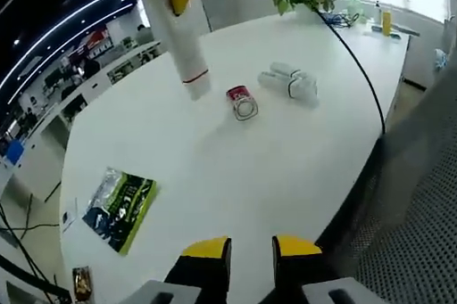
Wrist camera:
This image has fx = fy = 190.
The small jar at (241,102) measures 3.4 cm across.
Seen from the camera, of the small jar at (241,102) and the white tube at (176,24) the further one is the small jar.
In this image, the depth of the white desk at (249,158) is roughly 24.3 cm.
